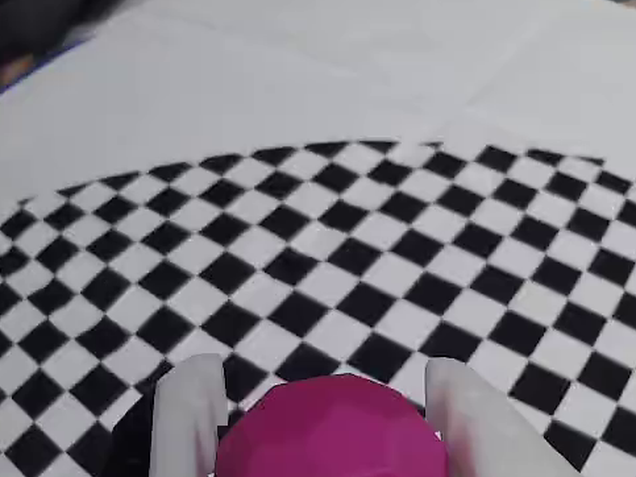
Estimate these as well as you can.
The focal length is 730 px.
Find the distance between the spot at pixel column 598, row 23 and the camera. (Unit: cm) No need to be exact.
50 centimetres

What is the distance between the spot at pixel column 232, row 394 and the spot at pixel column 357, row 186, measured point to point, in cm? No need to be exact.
14 centimetres

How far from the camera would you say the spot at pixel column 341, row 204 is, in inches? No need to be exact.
14 inches

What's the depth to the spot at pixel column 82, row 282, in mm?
325 millimetres

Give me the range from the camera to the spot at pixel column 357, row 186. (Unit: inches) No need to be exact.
14 inches

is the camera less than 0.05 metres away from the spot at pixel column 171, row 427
nope

